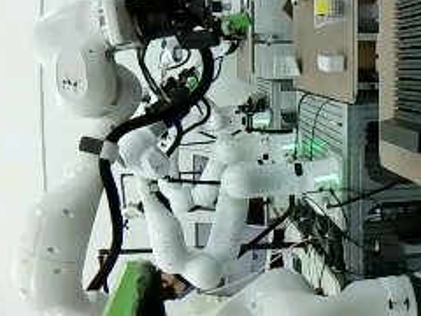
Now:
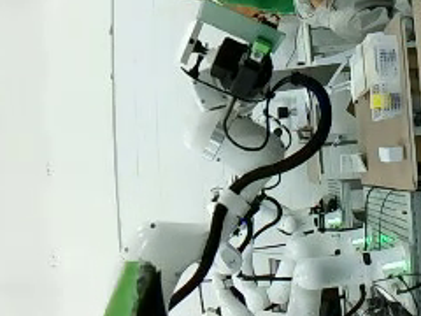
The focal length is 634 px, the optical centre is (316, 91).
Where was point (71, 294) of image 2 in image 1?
out of view
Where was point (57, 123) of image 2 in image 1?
out of view
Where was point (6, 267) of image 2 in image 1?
out of view
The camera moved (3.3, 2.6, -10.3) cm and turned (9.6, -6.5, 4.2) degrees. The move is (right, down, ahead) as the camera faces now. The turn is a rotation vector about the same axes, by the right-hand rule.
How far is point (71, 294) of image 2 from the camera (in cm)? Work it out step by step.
Same point in image 1: out of view, so can't triangulate
Depth: about 504.9 cm
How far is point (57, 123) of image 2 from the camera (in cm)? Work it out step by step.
Same point in image 1: out of view, so can't triangulate
Depth: about 521.7 cm
